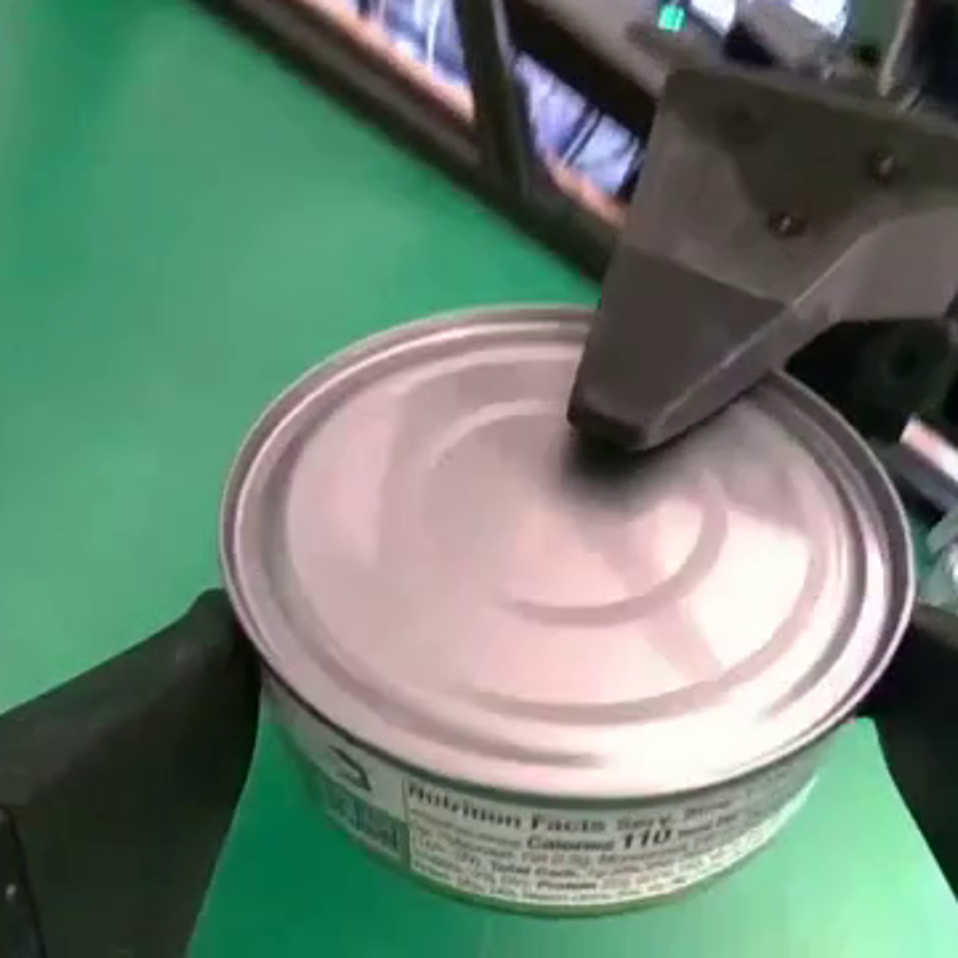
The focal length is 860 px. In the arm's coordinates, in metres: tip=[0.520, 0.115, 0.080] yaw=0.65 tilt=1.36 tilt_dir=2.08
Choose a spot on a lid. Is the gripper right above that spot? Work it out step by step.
Lid: pixel (475, 533)
Spot straight below the gripper: (568, 627)
Offset right in the picture ≈ -0.019 m
Offset up in the picture ≈ 0.000 m
Picture right, in the arm's axes = (cos(yaw), sin(yaw)) = (cos(0.65), sin(0.65)) = (0.796, 0.605)
Picture up, in the arm's axes = (-sin(yaw), cos(yaw)) = (-0.605, 0.796)
Move = offset right × picture right + offset up × picture up = -0.019 × (0.796, 0.605) + 0.000 × (-0.605, 0.796) = (-0.015, -0.011) m
Target = tip + move = (0.520, 0.115) + (-0.015, -0.011) = (0.505, 0.104) m
Length of the move = √((-0.015)² + (-0.011)²) = 0.019 m
Lined up (within 0.02 m)? 0.019 < 0.02, so yes
